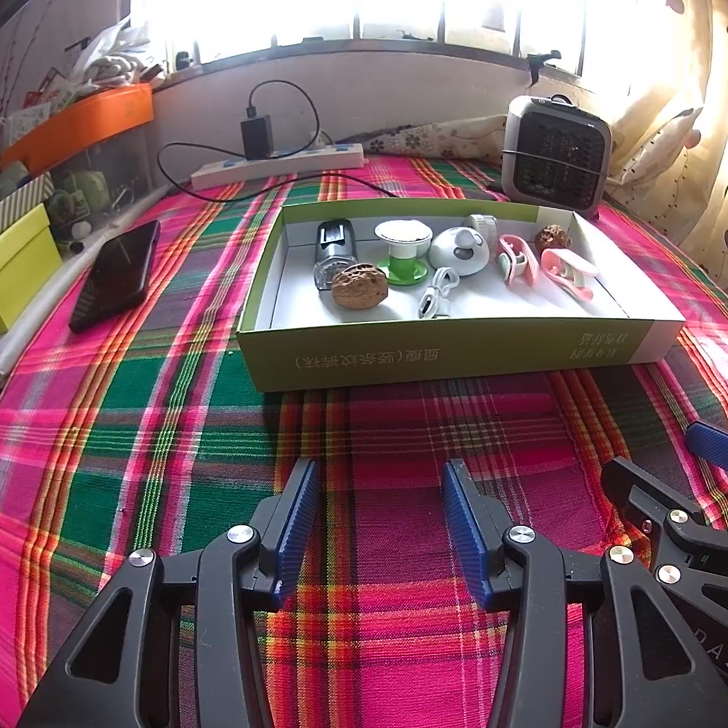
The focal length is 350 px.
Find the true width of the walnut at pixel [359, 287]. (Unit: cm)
I'd put it at 3 centimeters.
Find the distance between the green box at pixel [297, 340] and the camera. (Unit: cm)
13 centimeters from the camera.
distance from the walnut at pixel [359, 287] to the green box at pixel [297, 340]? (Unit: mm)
I get 55 millimeters.
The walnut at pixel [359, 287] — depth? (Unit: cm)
17 centimeters.
